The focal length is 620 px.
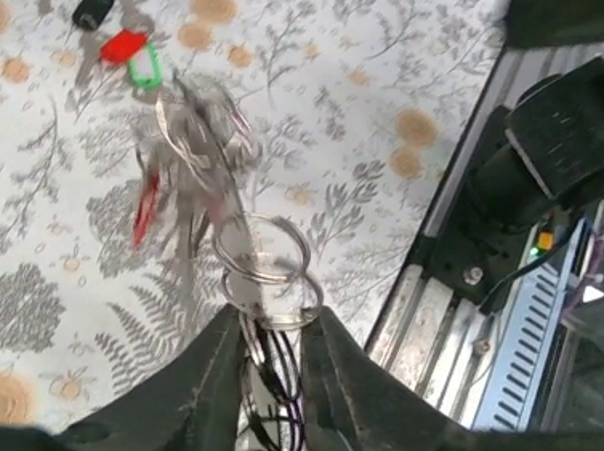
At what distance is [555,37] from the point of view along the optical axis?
4.28 inches

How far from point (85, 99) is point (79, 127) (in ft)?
0.08

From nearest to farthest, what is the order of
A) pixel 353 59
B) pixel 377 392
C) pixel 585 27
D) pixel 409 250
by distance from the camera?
pixel 377 392 → pixel 585 27 → pixel 409 250 → pixel 353 59

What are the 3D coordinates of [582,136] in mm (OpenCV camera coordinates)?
(182, -58, 409)

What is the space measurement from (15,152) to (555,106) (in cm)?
36.4

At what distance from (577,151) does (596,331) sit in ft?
0.70

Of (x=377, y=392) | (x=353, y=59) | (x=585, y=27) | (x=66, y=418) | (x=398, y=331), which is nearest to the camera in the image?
(x=377, y=392)

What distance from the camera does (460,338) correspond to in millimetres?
469

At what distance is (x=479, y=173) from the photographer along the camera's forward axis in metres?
0.51

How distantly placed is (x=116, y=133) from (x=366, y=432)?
0.41m

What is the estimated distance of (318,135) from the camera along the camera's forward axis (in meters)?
0.51

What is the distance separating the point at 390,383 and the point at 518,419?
0.41 meters

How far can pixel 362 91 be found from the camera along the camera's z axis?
1.785 feet

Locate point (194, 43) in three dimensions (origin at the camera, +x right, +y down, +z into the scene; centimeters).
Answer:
(-8.7, -14.7, 50.6)

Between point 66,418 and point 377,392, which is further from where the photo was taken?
point 66,418

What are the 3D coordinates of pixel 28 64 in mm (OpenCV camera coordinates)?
(-200, -117, 449)

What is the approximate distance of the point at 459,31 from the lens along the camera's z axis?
0.62 metres

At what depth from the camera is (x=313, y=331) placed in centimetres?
12.0

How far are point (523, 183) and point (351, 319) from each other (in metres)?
0.16

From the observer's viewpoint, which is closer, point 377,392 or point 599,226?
point 377,392

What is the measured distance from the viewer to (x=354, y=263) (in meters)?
0.47

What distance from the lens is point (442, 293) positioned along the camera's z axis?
48.2 cm

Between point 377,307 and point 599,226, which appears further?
point 599,226
